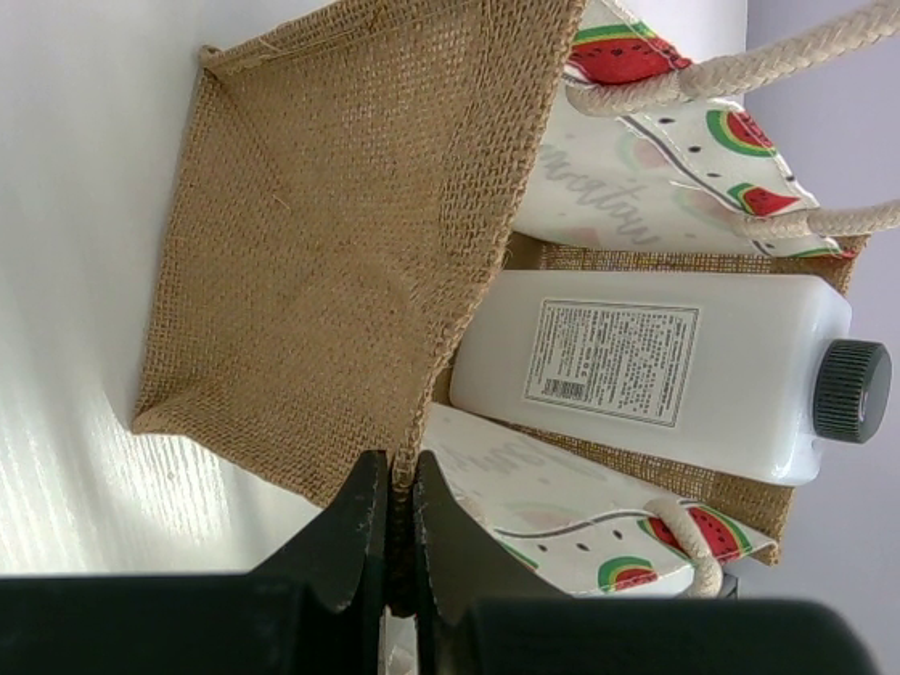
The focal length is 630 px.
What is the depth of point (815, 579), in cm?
62.0
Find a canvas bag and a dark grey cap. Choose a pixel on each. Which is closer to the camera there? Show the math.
Canvas bag: pixel (362, 140), depth ≈ 15.7 cm
Dark grey cap: pixel (852, 389), depth ≈ 21.0 cm
Depths: 15.7 < 21.0
Closer: canvas bag
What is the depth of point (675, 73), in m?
0.147
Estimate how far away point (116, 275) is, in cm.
21.4
